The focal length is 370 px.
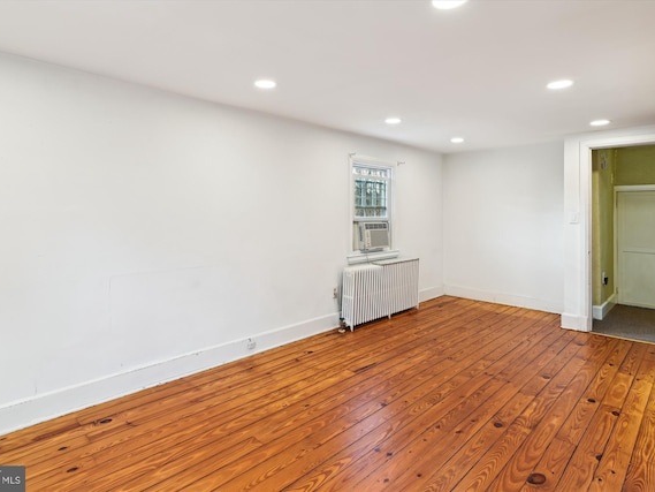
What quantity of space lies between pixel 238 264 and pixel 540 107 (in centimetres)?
323

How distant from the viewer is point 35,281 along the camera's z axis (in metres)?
2.47

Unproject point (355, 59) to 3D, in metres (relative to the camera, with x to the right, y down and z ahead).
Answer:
(0.18, -1.22, 2.46)

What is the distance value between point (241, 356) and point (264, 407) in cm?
99

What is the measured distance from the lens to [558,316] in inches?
208

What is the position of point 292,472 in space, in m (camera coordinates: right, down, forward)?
(-0.19, 1.25, 2.05)

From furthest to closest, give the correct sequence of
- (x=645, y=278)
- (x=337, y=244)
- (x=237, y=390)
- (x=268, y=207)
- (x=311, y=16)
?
(x=645, y=278) → (x=337, y=244) → (x=268, y=207) → (x=237, y=390) → (x=311, y=16)

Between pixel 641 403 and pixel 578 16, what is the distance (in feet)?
8.90

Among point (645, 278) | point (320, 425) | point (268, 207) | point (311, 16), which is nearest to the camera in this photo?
point (311, 16)

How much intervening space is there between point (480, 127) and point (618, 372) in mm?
2805

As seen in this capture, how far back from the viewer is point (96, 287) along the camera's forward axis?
2.73m

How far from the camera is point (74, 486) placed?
1.90m

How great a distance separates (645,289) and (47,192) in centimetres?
764

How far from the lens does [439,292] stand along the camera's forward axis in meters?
6.57

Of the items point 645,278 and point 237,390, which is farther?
point 645,278

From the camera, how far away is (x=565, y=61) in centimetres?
252

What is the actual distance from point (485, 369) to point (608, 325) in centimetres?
262

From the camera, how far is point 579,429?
99.1 inches

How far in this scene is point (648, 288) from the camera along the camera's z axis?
231 inches

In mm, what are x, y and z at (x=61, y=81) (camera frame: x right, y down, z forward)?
(-1862, -1151, 2550)

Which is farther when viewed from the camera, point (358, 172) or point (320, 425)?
point (358, 172)

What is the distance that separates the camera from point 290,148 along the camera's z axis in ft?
13.4

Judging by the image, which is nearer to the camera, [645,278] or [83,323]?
[83,323]
